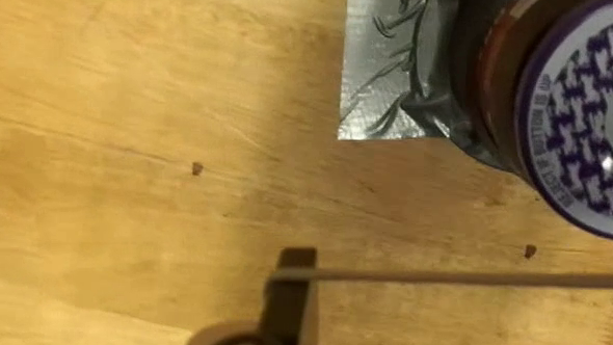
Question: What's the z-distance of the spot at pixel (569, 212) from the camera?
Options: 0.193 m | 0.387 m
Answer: 0.193 m

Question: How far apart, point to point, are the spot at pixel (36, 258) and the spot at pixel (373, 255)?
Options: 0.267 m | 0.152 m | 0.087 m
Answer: 0.152 m

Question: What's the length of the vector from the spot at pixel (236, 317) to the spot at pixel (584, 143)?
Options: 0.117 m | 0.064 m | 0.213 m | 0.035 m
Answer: 0.213 m

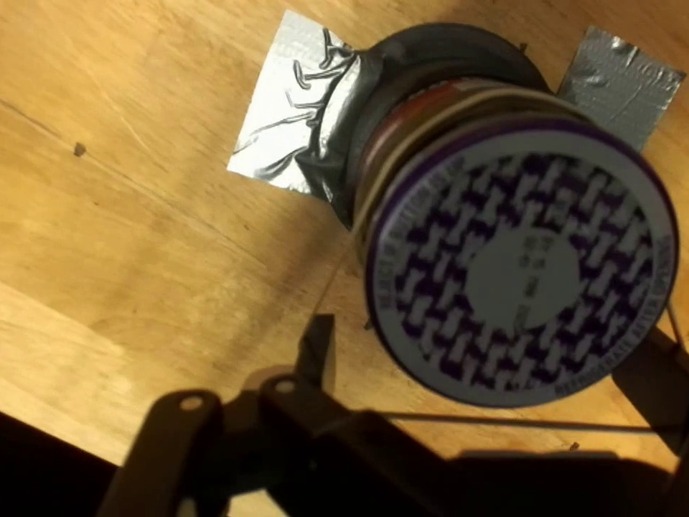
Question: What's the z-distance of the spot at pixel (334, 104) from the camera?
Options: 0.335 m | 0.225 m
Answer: 0.225 m

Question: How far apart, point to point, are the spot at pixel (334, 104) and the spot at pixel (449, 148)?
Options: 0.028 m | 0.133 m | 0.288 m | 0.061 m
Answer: 0.133 m

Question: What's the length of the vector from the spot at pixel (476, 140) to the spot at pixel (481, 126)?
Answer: 0.004 m

